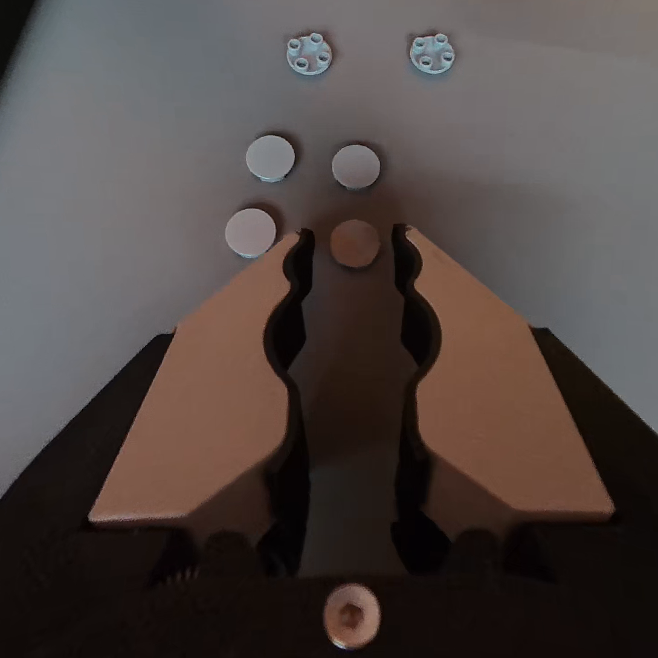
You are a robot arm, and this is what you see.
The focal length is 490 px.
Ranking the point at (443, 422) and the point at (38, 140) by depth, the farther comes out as the point at (38, 140).
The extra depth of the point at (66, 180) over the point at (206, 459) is three inches.
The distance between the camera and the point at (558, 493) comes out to three inches.
